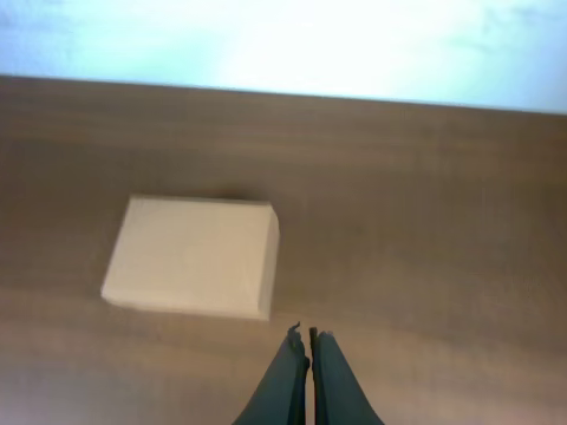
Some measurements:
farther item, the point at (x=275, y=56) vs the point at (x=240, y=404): point at (x=275, y=56)
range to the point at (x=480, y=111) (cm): 66.5
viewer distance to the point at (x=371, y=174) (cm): 63.3
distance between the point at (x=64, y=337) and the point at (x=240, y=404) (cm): 27.6
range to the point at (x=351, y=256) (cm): 57.4
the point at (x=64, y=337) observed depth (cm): 57.2
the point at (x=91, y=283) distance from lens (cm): 60.3
